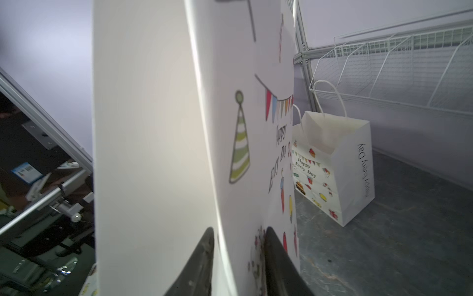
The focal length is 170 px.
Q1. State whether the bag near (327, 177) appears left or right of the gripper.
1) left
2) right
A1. 2

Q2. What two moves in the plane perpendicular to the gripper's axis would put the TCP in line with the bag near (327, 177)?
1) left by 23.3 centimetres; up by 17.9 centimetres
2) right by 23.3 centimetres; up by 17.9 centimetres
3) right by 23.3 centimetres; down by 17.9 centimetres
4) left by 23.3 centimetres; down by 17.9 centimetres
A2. 3

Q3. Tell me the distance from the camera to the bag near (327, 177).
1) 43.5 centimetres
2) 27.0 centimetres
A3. 1

